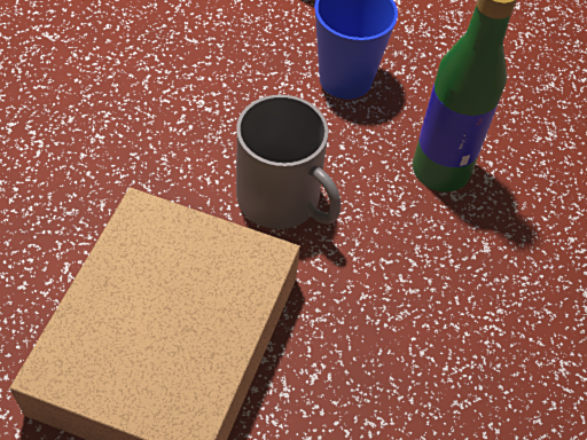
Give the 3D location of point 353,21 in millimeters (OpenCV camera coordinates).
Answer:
(62, -206, 911)

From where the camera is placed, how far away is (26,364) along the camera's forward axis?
677 millimetres

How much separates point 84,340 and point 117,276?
6.2cm

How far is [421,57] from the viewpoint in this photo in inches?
37.85

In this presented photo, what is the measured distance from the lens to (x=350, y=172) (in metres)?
0.869

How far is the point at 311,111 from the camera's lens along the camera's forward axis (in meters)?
0.788

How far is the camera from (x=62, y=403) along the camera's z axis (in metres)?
0.661

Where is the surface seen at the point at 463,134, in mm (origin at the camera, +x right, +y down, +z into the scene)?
(153, -77, 788)

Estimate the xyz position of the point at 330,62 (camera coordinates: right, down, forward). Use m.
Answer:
(0.037, -0.157, 0.878)

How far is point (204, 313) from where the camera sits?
709 millimetres

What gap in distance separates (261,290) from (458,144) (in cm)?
23.0

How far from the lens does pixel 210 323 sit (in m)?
0.705

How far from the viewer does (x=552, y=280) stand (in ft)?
2.666

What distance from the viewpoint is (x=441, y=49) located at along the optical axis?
0.970m
